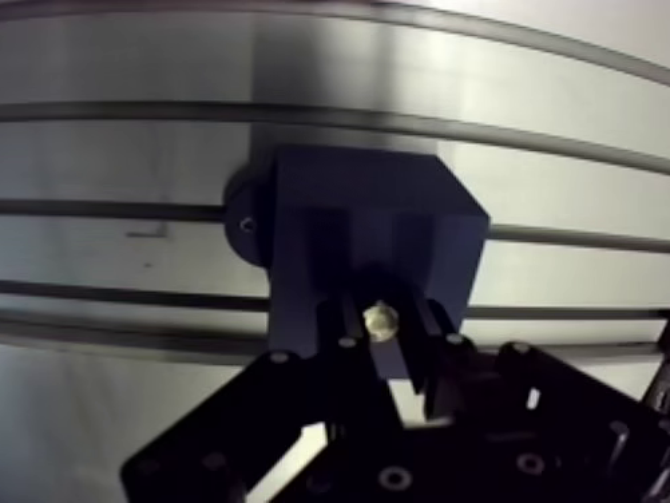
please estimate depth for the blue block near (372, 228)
around 17.1 centimeters
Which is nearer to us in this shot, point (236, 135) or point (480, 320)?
point (236, 135)
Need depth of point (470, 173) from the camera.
around 24.1 centimeters
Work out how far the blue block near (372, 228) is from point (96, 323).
around 17.7 centimeters
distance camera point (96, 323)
around 26.2 centimeters
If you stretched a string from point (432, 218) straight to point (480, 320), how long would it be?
around 13.3 centimeters
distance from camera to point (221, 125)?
around 21.8 centimeters
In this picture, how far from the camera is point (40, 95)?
around 20.0 centimeters
